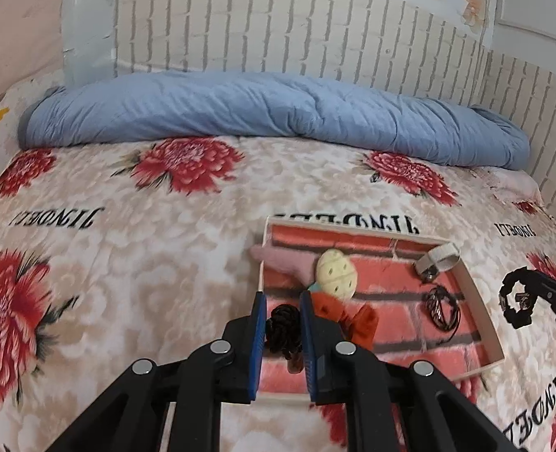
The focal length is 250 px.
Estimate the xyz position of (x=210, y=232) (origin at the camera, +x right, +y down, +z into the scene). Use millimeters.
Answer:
(-98, 9, 365)

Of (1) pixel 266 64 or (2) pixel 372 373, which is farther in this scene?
(1) pixel 266 64

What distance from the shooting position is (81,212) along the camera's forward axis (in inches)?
14.36

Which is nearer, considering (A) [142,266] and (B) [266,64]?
(A) [142,266]

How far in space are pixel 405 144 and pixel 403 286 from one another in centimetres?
53.8

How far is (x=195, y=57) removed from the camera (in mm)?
831

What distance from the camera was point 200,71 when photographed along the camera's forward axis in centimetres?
82.7

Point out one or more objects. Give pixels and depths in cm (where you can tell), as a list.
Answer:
- rolled blue quilt (273, 110): 62.5 cm
- black cord coil (441, 309)
- tray (485, 321): 26.0 cm
- black beaded bracelet (513, 304)
- floral blanket (117, 262): 29.8 cm
- pendant cord (280, 329)

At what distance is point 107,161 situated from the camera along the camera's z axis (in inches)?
20.32

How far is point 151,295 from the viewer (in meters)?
0.27

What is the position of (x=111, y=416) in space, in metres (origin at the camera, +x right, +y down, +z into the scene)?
(-0.044, 0.049, 0.041)

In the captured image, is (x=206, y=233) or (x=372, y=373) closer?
(x=372, y=373)

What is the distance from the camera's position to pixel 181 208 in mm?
402

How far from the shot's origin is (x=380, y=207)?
46.9 cm

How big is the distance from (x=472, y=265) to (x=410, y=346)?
0.25 metres

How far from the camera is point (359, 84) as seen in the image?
974 millimetres

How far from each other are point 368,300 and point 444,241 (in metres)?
0.20

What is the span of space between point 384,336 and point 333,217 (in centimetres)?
22.3
